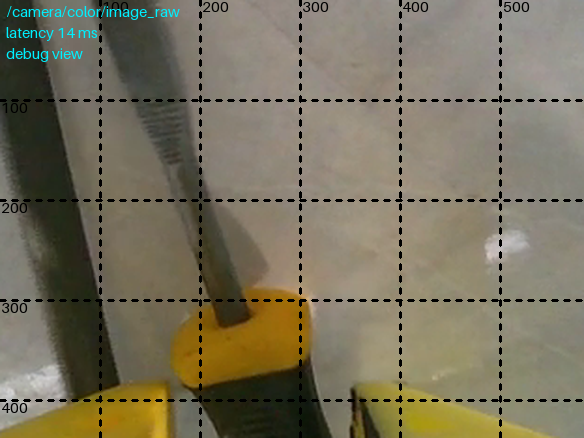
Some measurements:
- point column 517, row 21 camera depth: 8 cm
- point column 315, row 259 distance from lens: 9 cm
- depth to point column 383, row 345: 10 cm
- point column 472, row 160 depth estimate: 9 cm
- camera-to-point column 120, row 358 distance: 10 cm
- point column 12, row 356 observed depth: 10 cm
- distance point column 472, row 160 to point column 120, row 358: 5 cm
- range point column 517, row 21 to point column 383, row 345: 4 cm
